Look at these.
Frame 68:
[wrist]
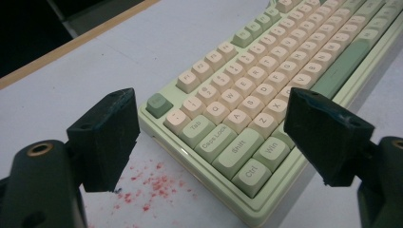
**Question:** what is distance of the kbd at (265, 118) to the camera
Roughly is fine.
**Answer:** 16 cm.

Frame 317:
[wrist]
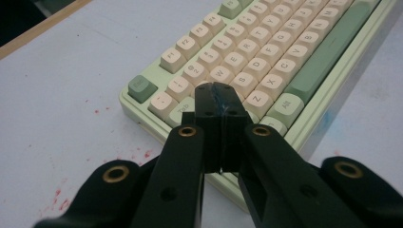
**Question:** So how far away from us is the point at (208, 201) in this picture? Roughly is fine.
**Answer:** 14 cm.

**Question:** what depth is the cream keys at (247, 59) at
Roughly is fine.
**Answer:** 17 cm.

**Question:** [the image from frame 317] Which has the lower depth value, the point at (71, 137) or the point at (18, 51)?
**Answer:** The point at (71, 137).

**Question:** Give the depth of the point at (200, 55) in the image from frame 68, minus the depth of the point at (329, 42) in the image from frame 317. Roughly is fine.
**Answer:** 12 cm.

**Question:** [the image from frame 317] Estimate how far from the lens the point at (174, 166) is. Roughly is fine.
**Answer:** 6 cm.

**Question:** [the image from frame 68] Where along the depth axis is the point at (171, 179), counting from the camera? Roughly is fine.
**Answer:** 18 cm.

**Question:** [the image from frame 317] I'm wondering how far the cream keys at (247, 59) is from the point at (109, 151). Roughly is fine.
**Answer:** 14 cm.

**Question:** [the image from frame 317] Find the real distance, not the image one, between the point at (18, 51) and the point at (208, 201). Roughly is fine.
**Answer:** 37 cm.

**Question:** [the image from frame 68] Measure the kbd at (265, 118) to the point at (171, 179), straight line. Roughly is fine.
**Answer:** 9 cm.

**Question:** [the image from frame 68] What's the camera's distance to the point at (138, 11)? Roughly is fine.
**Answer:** 45 cm.

